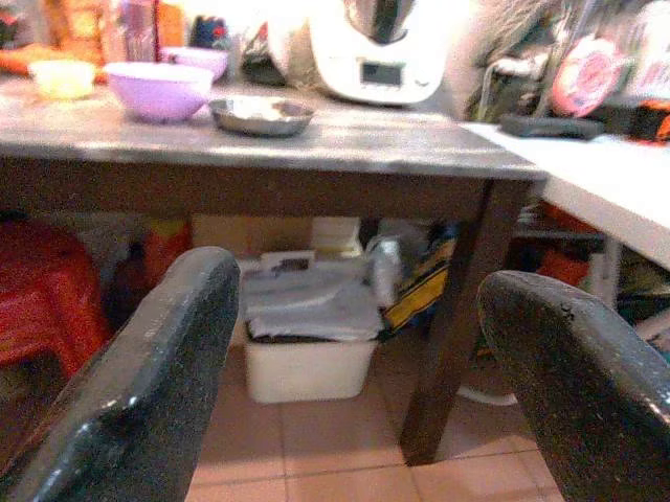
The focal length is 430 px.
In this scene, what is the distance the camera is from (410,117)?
2.787 feet

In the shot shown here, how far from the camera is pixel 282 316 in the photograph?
0.987 m

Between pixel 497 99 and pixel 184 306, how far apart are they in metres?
1.159

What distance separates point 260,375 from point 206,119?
2.120ft

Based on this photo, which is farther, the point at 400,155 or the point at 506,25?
the point at 506,25

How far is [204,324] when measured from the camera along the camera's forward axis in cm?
7.7

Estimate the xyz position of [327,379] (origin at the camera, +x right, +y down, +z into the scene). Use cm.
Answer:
(-3.1, 32.8, 108.6)

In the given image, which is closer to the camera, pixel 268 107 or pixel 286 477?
pixel 268 107

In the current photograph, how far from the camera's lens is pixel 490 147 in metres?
0.678

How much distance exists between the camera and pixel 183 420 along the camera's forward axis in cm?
7.0

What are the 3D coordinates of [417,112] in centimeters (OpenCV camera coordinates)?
(16.7, -29.6, 90.6)

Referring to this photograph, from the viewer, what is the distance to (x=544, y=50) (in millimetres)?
969

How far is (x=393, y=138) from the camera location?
2.156ft

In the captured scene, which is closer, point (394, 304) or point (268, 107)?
point (268, 107)

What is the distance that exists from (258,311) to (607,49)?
92.1cm

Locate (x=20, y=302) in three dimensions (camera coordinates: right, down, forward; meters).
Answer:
(-0.495, 0.081, 0.656)

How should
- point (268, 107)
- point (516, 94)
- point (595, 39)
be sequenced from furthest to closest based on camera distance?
point (516, 94)
point (595, 39)
point (268, 107)

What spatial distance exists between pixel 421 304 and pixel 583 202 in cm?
62.3

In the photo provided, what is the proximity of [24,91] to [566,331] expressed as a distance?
0.863m

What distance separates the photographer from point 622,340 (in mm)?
67

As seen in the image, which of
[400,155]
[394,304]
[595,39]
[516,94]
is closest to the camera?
[400,155]

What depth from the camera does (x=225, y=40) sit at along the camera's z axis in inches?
39.47
